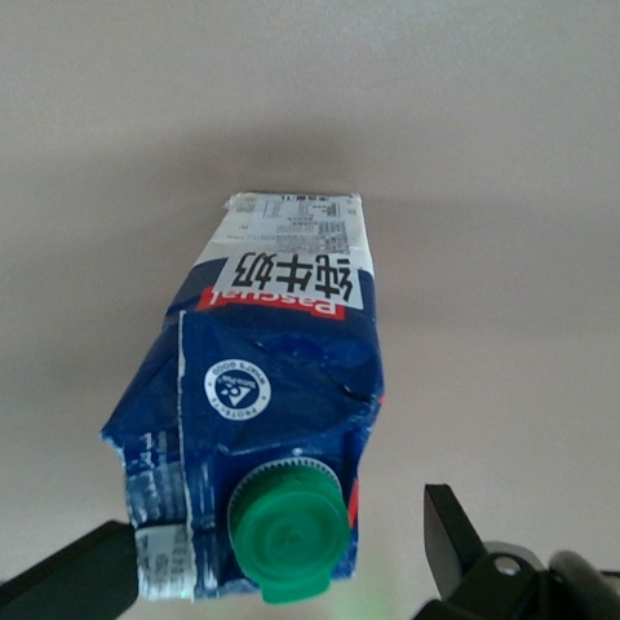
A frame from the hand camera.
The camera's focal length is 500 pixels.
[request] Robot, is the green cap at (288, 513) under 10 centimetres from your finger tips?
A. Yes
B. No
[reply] A
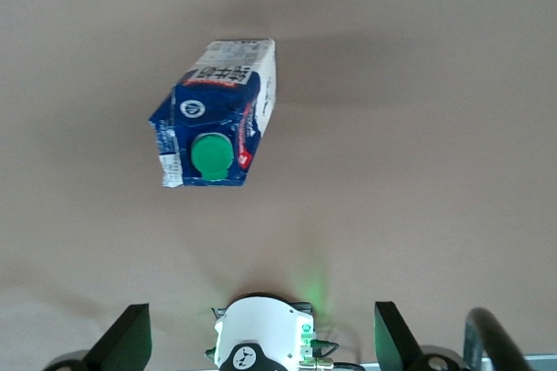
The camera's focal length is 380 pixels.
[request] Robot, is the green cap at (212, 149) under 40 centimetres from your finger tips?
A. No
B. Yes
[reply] B
